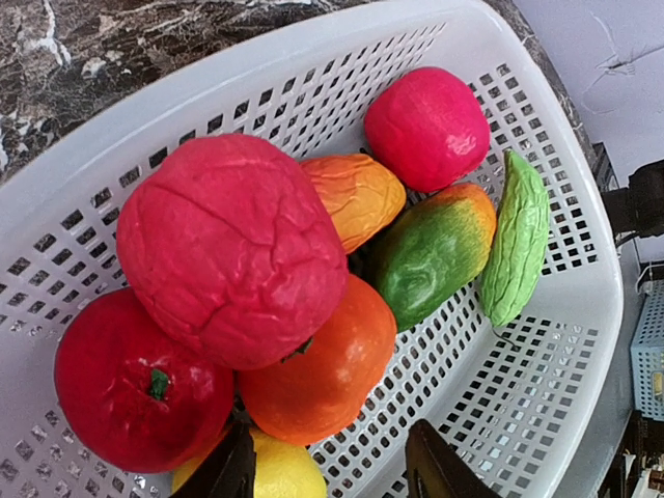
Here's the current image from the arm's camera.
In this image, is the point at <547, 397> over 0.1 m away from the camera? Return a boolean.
True

